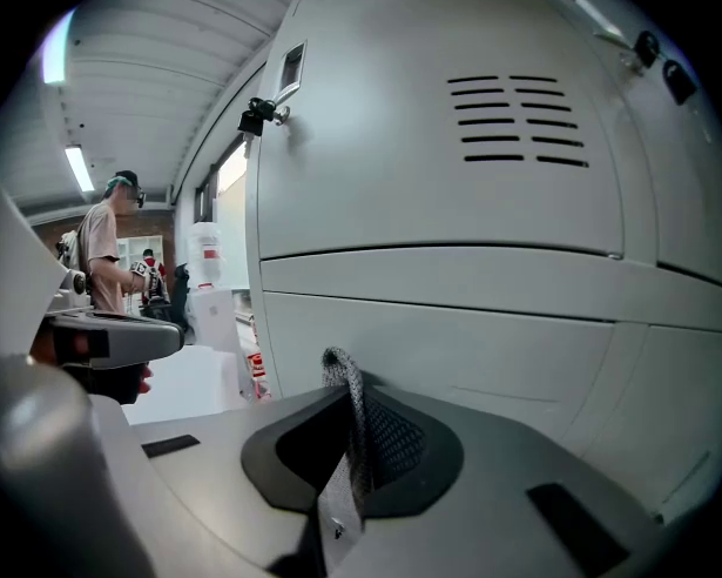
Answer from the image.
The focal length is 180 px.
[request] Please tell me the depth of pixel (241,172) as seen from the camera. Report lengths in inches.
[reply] Approximately 62.9 in.
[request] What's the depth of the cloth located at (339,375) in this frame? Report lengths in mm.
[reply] Approximately 109 mm.
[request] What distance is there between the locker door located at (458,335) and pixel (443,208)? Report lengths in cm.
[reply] Approximately 6.4 cm.
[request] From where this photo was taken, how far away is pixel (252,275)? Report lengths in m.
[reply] Approximately 0.171 m.
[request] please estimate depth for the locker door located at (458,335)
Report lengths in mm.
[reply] Approximately 82 mm.
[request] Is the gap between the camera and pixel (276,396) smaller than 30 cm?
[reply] Yes.
